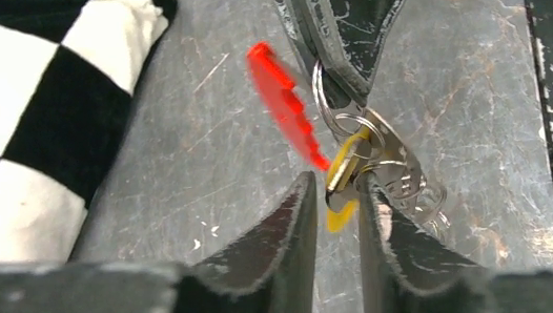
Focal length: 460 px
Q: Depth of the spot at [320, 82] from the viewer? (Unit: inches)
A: 4.6in
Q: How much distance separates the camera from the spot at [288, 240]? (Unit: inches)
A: 3.7in
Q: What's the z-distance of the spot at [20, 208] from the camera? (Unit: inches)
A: 19.5in
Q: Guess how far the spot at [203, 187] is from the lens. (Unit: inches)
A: 21.0in
